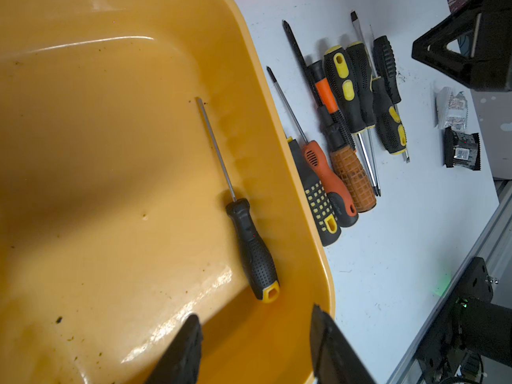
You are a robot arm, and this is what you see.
If you covered the half of the photo that does show the black grip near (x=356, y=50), which half would stay visible, left or right?
Left.
To get the black grip centred in the shot as soon as possible, should the camera turn left or right?
Right.
